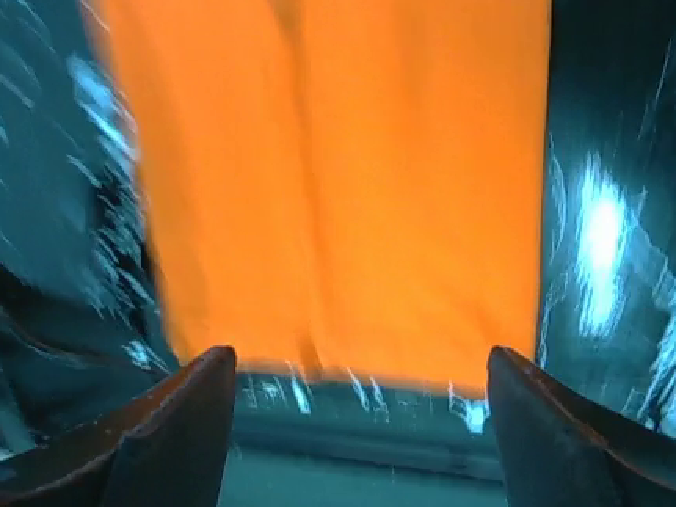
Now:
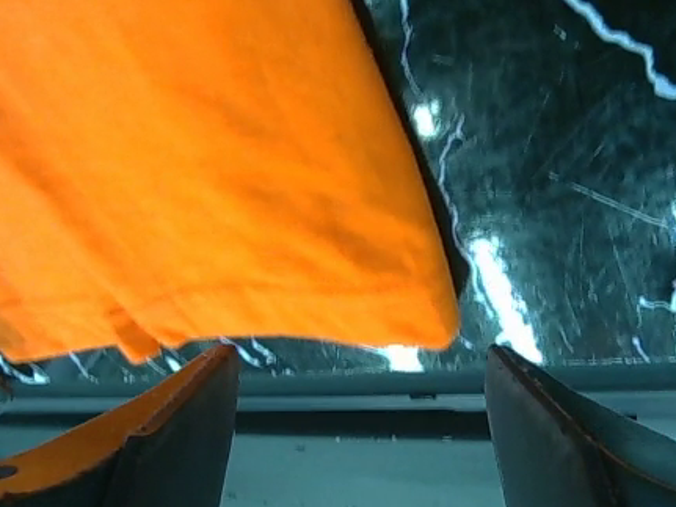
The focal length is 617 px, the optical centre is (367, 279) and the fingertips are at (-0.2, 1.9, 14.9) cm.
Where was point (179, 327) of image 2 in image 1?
[345, 359]
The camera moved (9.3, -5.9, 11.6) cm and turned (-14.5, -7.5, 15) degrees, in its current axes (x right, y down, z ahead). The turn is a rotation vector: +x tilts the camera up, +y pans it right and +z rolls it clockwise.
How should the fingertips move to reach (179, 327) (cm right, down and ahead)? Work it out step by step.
In image 1: (345, 359)
Lens distortion: small
With the camera's turn undone = (345, 359) rotated by (14.5, 7.5, -15) degrees = (427, 196)
Parallax in x = 427 - 179 = 248 px
Pixels from centre = 427 - 367 = 60 px
Depth = (focal length * move right - pixels from centre * move ahead) / parallax = (617 * 9.3 - 60 * 11.6) / 248 = (5738.1 - 696) / 248 = 5042.1 / 248 = 20.3 cm
Right of the camera = (x - centre x) * depth / focal length = (179 - 367) * 20.3 / 617 = -6.2 cm
Down from the camera = (y - centre y) * depth / focal length = (327 - 279) * 20.3 / 617 = 1.6 cm
Offset = (right, down, depth) - fingertips = (-6.2, 1.6, 20.3) - (-0.2, 1.9, 14.9) = (-6.0, -0.3, 5.4) cm
If I closed now, would that point be between the fingertips? no
